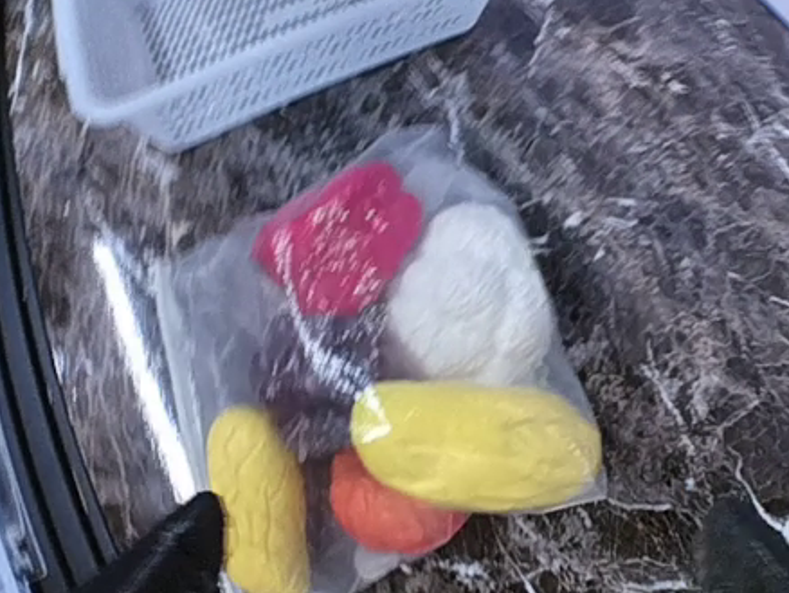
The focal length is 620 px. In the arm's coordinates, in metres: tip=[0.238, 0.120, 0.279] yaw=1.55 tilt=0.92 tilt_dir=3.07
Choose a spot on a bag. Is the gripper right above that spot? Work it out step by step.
Bag: at (332, 328)
Where the gripper would land: (441, 520)
Error right in the image ≈ -0.061 m
Error up in the image ≈ 0.103 m
Image right, in the arm's axes = (cos(yaw), sin(yaw)) = (cos(1.55), sin(1.55)) = (0.021, 1.000)
Image up, in the arm's axes = (-sin(yaw), cos(yaw)) = (-1.000, 0.021)
Move = error right × image right + error up × image up = -0.061 × (0.021, 1.000) + 0.103 × (-1.000, 0.021) = (-0.104, -0.059) m
Goal = tip + move = (0.238, 0.120) + (-0.104, -0.059) = (0.134, 0.061) m
Length of the move = √((-0.104)² + (-0.059)²) = 0.120 m
Lined up (within 0.02 m)? 0.120 ≥ 0.02, so no
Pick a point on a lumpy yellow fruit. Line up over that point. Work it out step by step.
Lumpy yellow fruit: at (456, 446)
Where the gripper would land: (441, 520)
Error right in the image ≈ 0.005 m
Error up in the image ≈ 0.035 m
Image right, in the arm's axes = (cos(yaw), sin(yaw)) = (cos(1.55), sin(1.55)) = (0.021, 1.000)
Image up, in the arm's axes = (-sin(yaw), cos(yaw)) = (-1.000, 0.021)
Move = error right × image right + error up × image up = 0.005 × (0.021, 1.000) + 0.035 × (-1.000, 0.021) = (-0.035, 0.006) m
Goal = tip + move = (0.238, 0.120) + (-0.035, 0.006) = (0.203, 0.126) m
Length of the move = √((-0.035)² + 0.006²) = 0.036 m
Lined up before the move (within 0.02 m)? 0.036 ≥ 0.02, so no
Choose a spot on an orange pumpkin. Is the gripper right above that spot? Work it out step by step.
Orange pumpkin: at (384, 520)
Where the gripper would land: (441, 520)
Error right in the image ≈ -0.029 m
Error up in the image ≈ 0.000 m
Image right, in the arm's axes = (cos(yaw), sin(yaw)) = (cos(1.55), sin(1.55)) = (0.021, 1.000)
Image up, in the arm's axes = (-sin(yaw), cos(yaw)) = (-1.000, 0.021)
Move = error right × image right + error up × image up = -0.029 × (0.021, 1.000) + 0.000 × (-1.000, 0.021) = (-0.001, -0.029) m
Goal = tip + move = (0.238, 0.120) + (-0.001, -0.029) = (0.237, 0.091) m
Length of the move = √((-0.001)² + (-0.029)²) = 0.029 m
Lined up (within 0.02 m)? 0.029 ≥ 0.02, so no
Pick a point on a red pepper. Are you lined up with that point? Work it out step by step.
Red pepper: at (337, 244)
Where the gripper would land: (441, 520)
Error right in the image ≈ -0.058 m
Error up in the image ≈ 0.144 m
Image right, in the arm's axes = (cos(yaw), sin(yaw)) = (cos(1.55), sin(1.55)) = (0.021, 1.000)
Image up, in the arm's axes = (-sin(yaw), cos(yaw)) = (-1.000, 0.021)
Move = error right × image right + error up × image up = -0.058 × (0.021, 1.000) + 0.144 × (-1.000, 0.021) = (-0.145, -0.055) m
Goal = tip + move = (0.238, 0.120) + (-0.145, -0.055) = (0.093, 0.065) m
Length of the move = √((-0.145)² + (-0.055)²) = 0.155 m
Lined up (within 0.02 m)? 0.155 ≥ 0.02, so no
